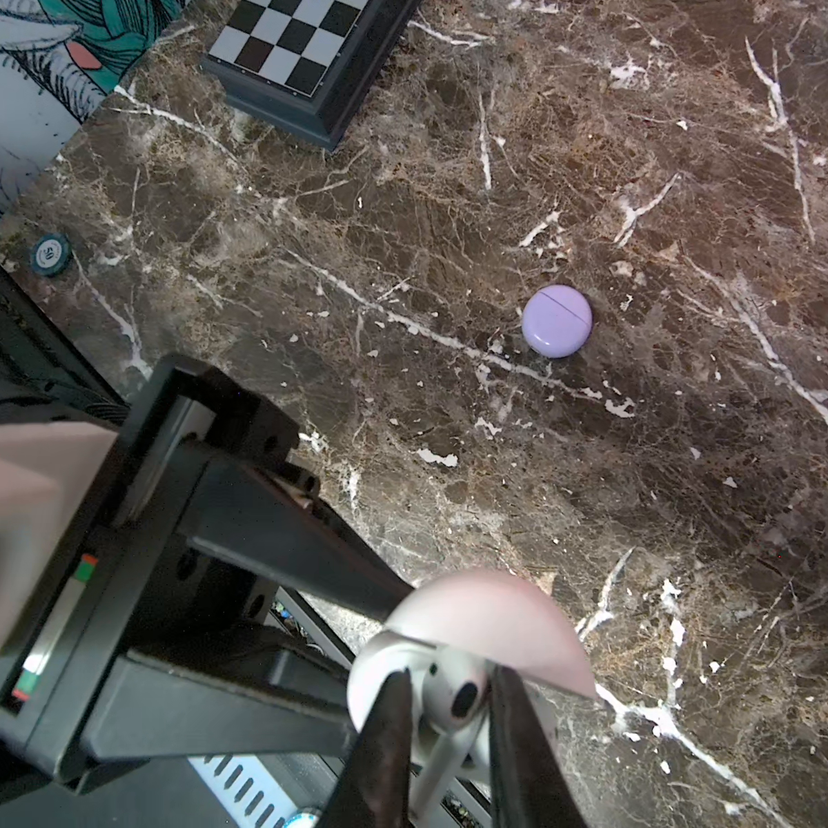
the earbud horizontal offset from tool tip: 0.1 cm to the right
